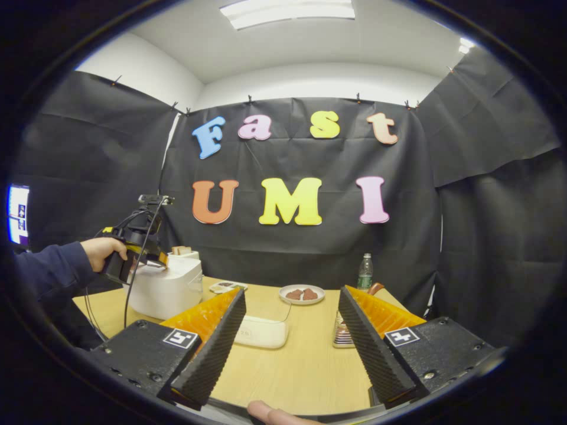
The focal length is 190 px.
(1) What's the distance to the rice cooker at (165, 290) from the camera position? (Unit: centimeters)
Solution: around 39.2 cm
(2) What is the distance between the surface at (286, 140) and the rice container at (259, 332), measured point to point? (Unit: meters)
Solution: around 1.153 m
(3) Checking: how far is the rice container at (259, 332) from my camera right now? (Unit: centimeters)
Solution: around 36.1 cm
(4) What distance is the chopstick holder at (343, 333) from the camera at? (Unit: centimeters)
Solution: around 33.3 cm
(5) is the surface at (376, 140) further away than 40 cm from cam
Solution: yes
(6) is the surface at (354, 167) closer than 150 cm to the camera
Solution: yes
